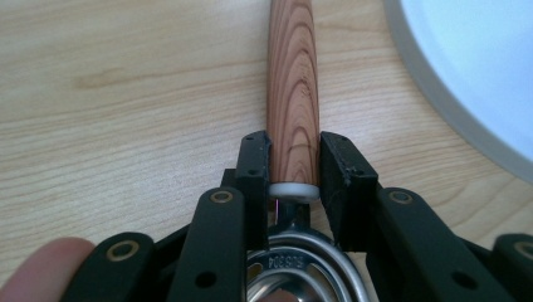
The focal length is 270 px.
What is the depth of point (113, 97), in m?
0.12
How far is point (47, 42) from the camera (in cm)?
12.5
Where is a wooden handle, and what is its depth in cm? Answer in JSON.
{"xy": [293, 93], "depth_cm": 9.3}
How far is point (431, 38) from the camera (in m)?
0.13
